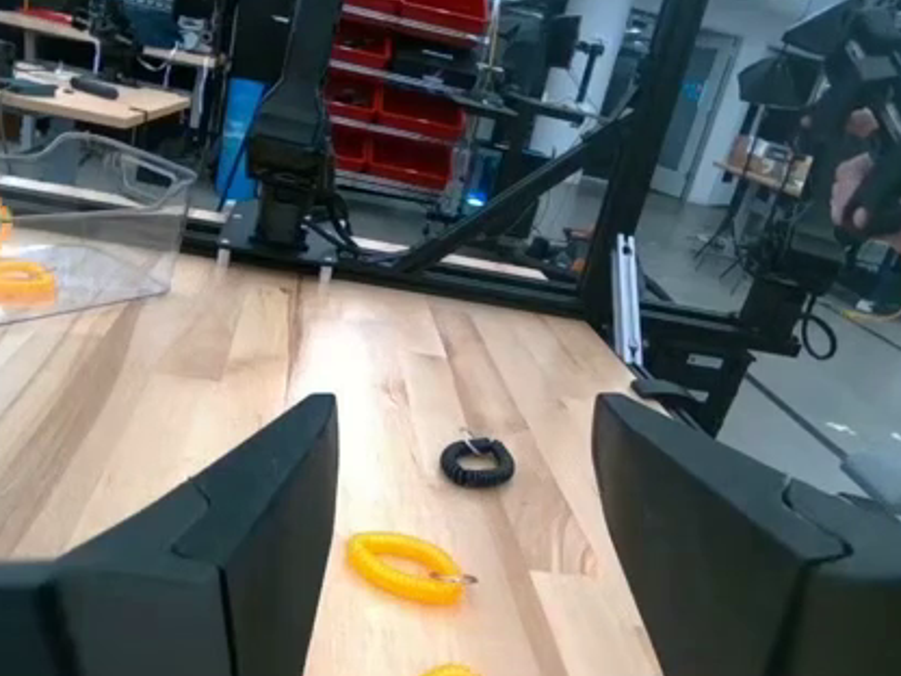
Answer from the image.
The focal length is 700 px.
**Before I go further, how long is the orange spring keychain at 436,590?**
I'd put the orange spring keychain at 436,590 at 6.3 cm.

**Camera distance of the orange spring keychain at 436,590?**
The camera is 34.5 cm from the orange spring keychain at 436,590.

